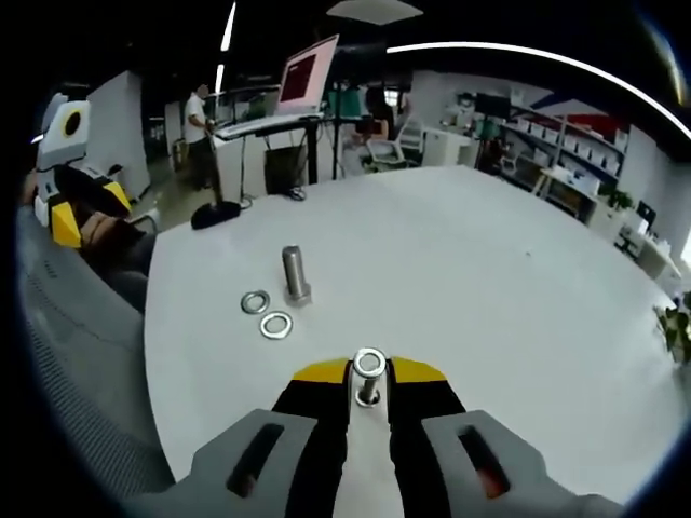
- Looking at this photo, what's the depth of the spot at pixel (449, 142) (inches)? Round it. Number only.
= 120
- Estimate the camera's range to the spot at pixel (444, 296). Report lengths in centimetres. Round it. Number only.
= 27
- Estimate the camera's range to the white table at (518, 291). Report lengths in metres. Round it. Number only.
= 0.28
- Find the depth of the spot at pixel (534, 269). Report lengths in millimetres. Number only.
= 327
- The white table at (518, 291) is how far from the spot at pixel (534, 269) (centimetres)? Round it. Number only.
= 10
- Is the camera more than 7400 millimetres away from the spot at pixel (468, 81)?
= No.
